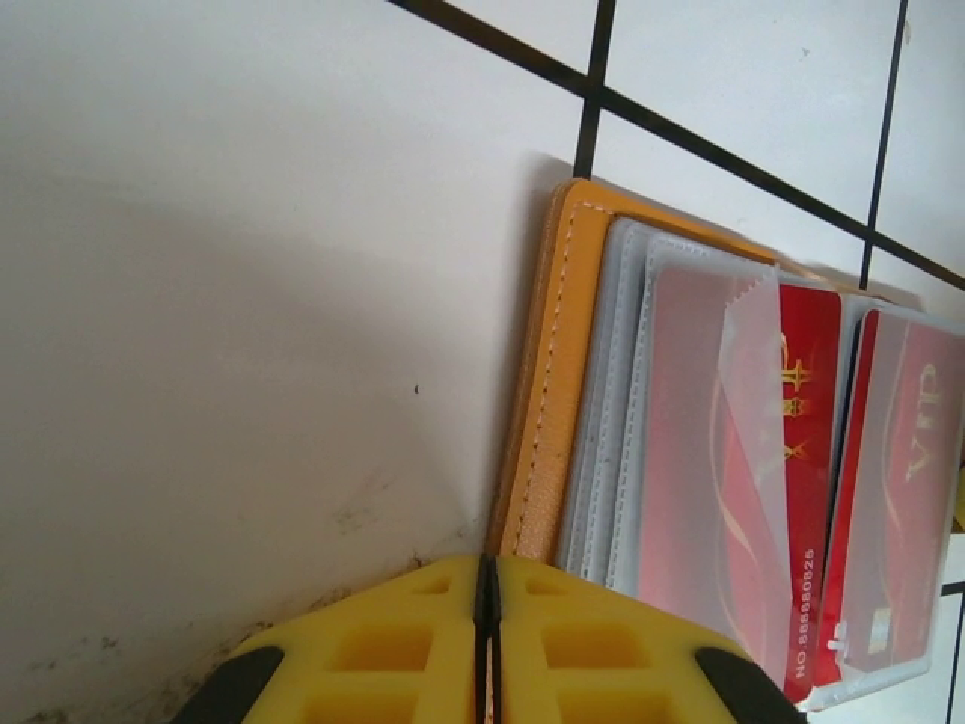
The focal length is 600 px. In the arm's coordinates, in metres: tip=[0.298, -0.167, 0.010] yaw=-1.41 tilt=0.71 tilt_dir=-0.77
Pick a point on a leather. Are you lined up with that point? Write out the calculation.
Leather: pixel (531, 493)
Where the gripper would land, going straight down: (480, 577)
Offset right in the picture ≈ 0.005 m
Offset up in the picture ≈ 0.014 m
Picture right, in the arm's axes = (cos(yaw), sin(yaw)) = (cos(-1.41), sin(-1.41)) = (0.160, -0.987)
Picture up, in the arm's axes = (-sin(yaw), cos(yaw)) = (0.987, 0.160)
Move = offset right · picture right + offset up · picture up = 0.005 · (0.160, -0.987) + 0.014 · (0.987, 0.160) = (0.015, -0.003) m
New position = tip + move = (0.298, -0.167) + (0.015, -0.003) = (0.313, -0.170) m
Length of the move = √(0.015² + (-0.003)²) = 0.015 m
Lined up (within 0.02 m)? 0.015 < 0.02, so yes
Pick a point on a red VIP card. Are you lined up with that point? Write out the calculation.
Red VIP card: pixel (808, 309)
Where the gripper would land, going straight down: (480, 577)
Offset right in the picture ≈ 0.064 m
Offset up in the picture ≈ 0.043 m
Picture right, in the arm's axes = (cos(yaw), sin(yaw)) = (cos(-1.41), sin(-1.41)) = (0.160, -0.987)
Picture up, in the arm's axes = (-sin(yaw), cos(yaw)) = (0.987, 0.160)
Move = offset right · picture right + offset up · picture up = 0.064 · (0.160, -0.987) + 0.043 · (0.987, 0.160) = (0.053, -0.056) m
New position = tip + move = (0.298, -0.167) + (0.053, -0.056) = (0.351, -0.223) m
Length of the move = √(0.053² + (-0.056)²) = 0.077 m
Lined up (within 0.02 m)? 0.077 ≥ 0.02, so no
